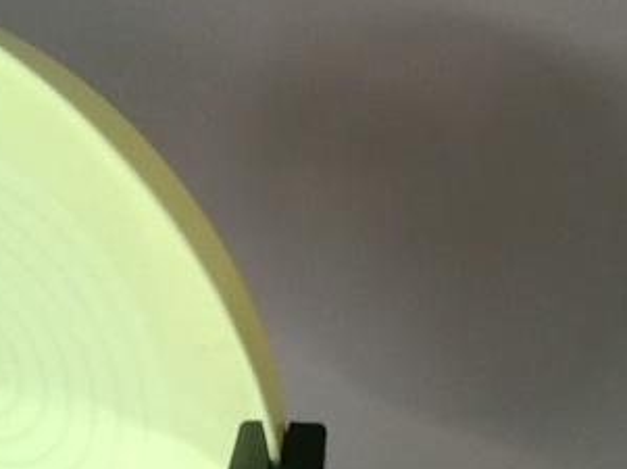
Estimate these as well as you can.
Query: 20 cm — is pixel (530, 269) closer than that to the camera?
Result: No.
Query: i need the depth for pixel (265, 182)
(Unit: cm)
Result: 38.1 cm.
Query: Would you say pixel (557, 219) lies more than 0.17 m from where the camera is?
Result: Yes.
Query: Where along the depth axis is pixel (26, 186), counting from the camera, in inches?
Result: 6.5 in.
